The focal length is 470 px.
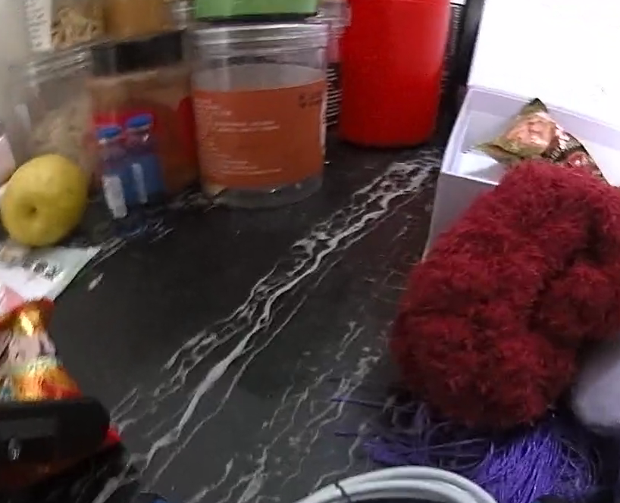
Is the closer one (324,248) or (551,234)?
(551,234)

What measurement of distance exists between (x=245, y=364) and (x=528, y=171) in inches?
4.82

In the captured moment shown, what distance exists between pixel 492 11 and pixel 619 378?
1.396 feet

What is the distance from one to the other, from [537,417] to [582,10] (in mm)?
504

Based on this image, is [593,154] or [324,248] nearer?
[324,248]

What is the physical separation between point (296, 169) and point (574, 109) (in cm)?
24.0

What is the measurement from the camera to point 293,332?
18.8 cm

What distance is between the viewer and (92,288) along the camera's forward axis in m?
0.22

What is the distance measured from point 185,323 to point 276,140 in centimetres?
11.9

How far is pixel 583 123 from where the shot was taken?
33.1 cm

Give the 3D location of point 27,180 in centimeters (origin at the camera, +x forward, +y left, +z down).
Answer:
(22.9, 15.8, -4.9)

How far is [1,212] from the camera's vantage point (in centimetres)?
23.4

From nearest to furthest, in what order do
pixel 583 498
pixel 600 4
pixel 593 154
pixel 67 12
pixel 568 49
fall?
pixel 583 498 → pixel 67 12 → pixel 593 154 → pixel 568 49 → pixel 600 4

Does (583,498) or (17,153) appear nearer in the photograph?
(583,498)

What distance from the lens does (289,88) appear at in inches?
9.77

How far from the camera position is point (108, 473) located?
0.13 meters

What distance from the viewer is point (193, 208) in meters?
0.28

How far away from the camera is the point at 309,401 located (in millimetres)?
157

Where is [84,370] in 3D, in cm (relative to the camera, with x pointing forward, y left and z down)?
(17.0, 9.3, 4.3)

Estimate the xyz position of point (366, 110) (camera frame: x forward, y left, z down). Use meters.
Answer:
(0.357, -0.042, -0.113)

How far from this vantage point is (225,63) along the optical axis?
240mm

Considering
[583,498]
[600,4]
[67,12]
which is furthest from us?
[600,4]

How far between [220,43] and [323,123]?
8.0 cm
